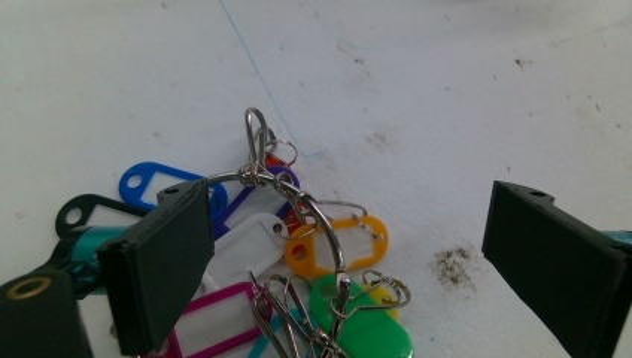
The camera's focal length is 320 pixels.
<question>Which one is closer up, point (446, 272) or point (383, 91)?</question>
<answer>Point (446, 272).</answer>
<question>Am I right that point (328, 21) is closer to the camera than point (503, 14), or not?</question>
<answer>Yes.</answer>
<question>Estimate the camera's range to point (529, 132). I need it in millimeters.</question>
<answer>194 millimetres.</answer>
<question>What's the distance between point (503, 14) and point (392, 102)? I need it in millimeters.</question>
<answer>134 millimetres.</answer>
